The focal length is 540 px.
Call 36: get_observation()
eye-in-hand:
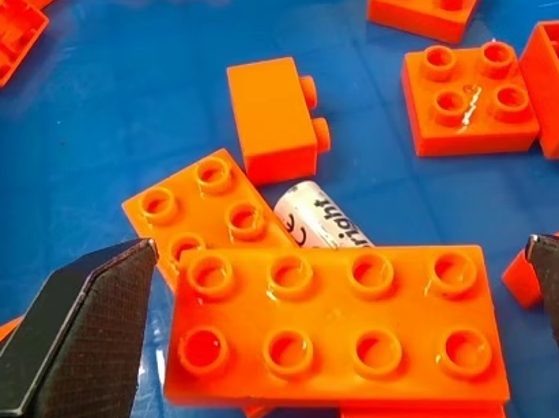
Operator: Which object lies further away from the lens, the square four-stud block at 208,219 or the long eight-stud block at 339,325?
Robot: the square four-stud block
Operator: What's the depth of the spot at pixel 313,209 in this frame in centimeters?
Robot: 13.0 centimeters
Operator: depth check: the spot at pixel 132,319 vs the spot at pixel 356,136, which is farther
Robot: the spot at pixel 356,136
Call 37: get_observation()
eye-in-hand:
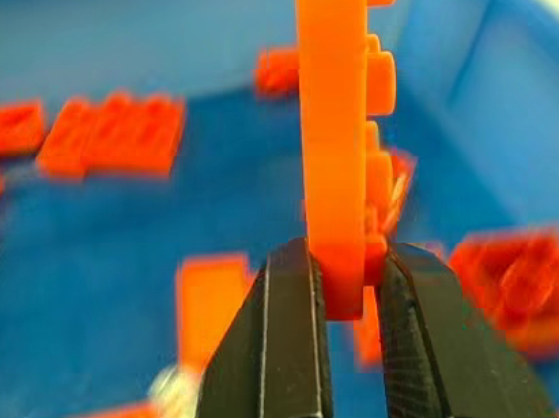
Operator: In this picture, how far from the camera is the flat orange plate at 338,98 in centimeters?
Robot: 8.2 centimeters
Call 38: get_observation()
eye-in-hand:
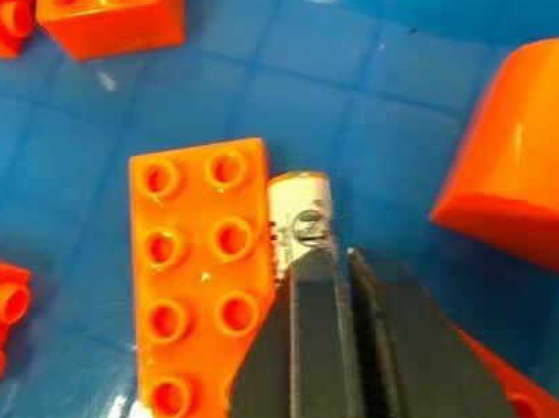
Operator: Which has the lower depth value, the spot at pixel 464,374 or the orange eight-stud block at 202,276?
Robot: the spot at pixel 464,374
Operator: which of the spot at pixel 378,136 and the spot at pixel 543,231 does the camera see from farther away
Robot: the spot at pixel 378,136
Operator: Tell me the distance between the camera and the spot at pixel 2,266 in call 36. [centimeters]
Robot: 14.4 centimeters
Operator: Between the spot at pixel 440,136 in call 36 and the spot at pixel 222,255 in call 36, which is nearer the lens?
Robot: the spot at pixel 222,255 in call 36
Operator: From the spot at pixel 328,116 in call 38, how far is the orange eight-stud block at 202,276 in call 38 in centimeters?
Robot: 5.2 centimeters
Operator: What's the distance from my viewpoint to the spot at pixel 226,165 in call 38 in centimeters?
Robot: 12.6 centimeters
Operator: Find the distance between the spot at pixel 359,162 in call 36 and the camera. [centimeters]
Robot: 15.7 centimeters
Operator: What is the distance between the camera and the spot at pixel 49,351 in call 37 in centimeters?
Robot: 16.5 centimeters
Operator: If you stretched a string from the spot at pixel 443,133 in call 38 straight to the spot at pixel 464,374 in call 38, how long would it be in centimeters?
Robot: 7.7 centimeters
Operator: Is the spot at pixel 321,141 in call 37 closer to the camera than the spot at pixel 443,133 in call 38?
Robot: yes
